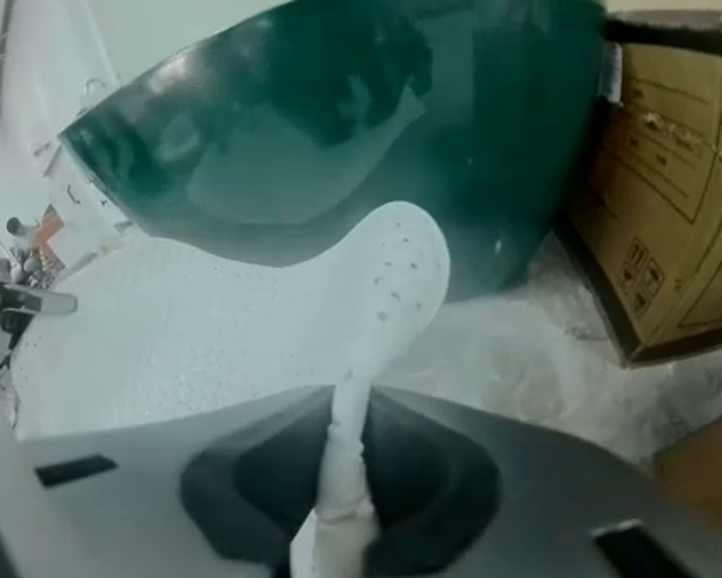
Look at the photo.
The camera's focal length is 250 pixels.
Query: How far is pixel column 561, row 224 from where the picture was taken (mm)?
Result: 567
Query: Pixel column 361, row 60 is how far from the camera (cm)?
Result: 19.1
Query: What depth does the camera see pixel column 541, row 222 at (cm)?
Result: 37.0
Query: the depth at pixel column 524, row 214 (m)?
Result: 0.346
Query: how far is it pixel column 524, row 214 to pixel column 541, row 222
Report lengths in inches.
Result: 2.2
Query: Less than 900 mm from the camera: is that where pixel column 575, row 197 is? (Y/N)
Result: Y
